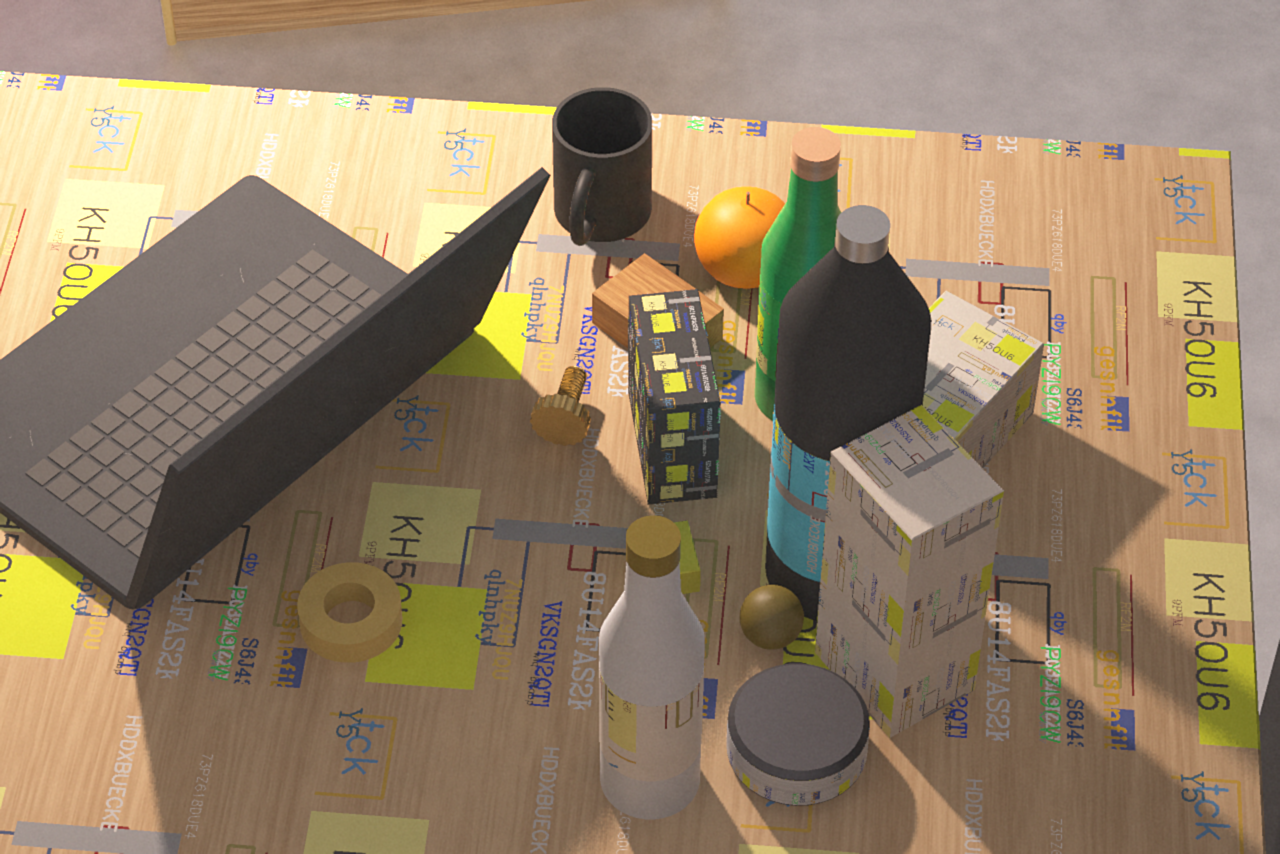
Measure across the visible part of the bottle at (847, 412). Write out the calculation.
True span ≈ 7.6 cm
Edges: (774, 408), (899, 416)
Span in the image = √((899 − 774)² + (416 − 408)²) = 125 px
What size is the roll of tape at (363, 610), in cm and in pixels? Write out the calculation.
True span ≈ 6.2 cm
Edges: (299, 618), (400, 606)
Span in the image = √((400 − 299)² + (618 − 606)²) = 102 px
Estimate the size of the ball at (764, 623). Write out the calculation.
True span ≈ 3.9 cm
Edges: (749, 639), (793, 595)
Span in the image = √((793 − 749)² + (639 − 595)²) = 62 px
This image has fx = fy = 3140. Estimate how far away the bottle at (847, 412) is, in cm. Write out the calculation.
Depth = focal length × true span ÷ span in the image = 3140 × 7.6 ÷ 125 = 190.9 cm
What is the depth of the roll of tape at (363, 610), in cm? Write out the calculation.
Depth = focal length × true span ÷ span in the image = 3140 × 6.2 ÷ 102 = 190.9 cm
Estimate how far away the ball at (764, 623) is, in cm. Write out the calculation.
Depth = focal length × true span ÷ span in the image = 3140 × 3.9 ÷ 62 = 197.5 cm
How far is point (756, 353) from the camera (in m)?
2.048
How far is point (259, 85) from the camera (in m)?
3.614
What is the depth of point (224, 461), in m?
1.845
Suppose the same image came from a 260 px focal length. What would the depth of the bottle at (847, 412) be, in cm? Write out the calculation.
Depth = focal length × true span ÷ span in the image = 260 × 7.6 ÷ 125 = 15.8 cm
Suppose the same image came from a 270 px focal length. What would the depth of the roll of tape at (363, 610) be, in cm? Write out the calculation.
Depth = focal length × true span ÷ span in the image = 270 × 6.2 ÷ 102 = 16.4 cm
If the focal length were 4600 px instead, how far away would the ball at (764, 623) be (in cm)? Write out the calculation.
Depth = focal length × true span ÷ span in the image = 4600 × 3.9 ÷ 62 = 289.4 cm
